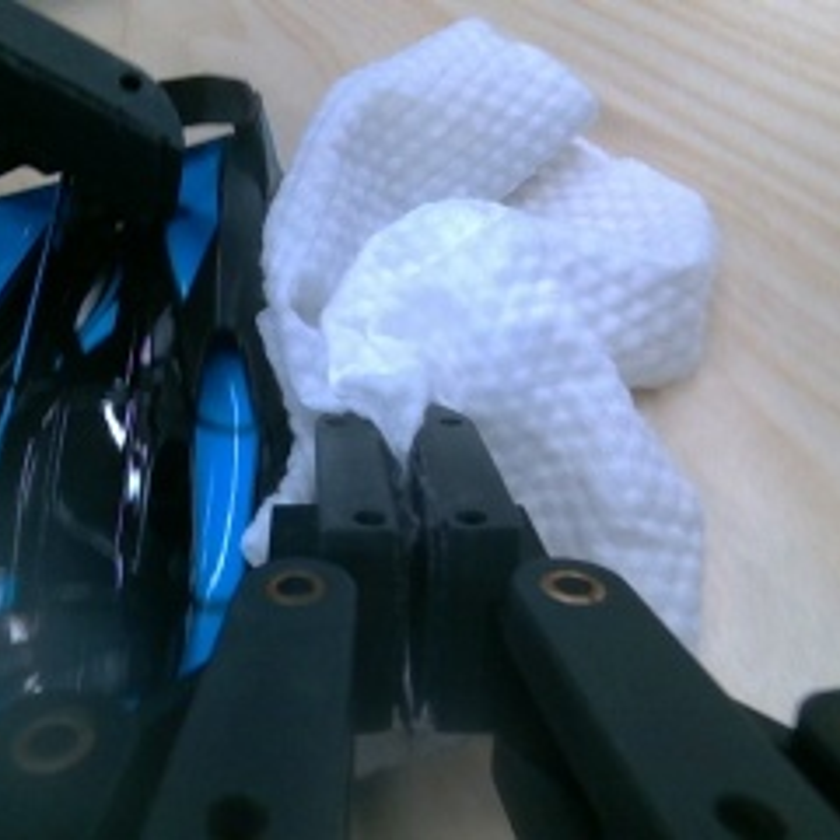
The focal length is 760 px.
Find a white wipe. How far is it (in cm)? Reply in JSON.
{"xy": [488, 257], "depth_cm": 9.6}
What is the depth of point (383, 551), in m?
0.071
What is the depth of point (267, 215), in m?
0.102
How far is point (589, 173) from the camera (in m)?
0.115
